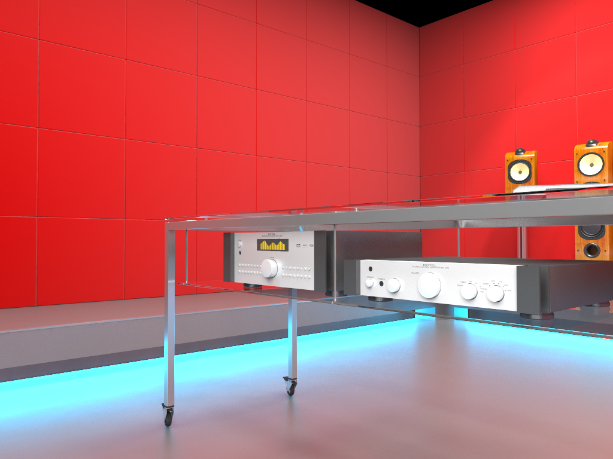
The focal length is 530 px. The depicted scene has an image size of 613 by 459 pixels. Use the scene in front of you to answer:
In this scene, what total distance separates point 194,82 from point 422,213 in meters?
3.00

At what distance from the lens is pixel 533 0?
443cm

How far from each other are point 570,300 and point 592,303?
9cm

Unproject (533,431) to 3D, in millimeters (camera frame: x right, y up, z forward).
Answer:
(730, -650, 1707)

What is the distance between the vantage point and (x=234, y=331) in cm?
287

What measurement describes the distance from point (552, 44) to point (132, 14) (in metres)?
3.24

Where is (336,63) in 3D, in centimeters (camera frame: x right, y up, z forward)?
(26, 143, 454)

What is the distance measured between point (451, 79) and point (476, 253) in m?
1.66

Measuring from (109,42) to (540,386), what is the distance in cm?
302

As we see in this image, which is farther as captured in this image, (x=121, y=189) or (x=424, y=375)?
(x=121, y=189)

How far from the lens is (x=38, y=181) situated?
2.97 meters

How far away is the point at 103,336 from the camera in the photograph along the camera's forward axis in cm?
240

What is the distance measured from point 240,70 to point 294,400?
2628mm

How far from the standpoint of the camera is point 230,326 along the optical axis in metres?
2.85

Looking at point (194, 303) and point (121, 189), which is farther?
point (121, 189)

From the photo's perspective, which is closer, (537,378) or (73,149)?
(537,378)

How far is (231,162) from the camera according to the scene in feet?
12.5

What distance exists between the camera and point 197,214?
3.63 meters

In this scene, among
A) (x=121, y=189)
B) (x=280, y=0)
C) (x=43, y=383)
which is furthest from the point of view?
(x=280, y=0)

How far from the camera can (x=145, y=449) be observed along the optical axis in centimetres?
156

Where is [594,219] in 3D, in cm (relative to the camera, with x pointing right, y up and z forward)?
(67, 2, 124)

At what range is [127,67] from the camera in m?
3.32

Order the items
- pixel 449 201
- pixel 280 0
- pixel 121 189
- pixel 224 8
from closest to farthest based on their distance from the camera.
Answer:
1. pixel 449 201
2. pixel 121 189
3. pixel 224 8
4. pixel 280 0
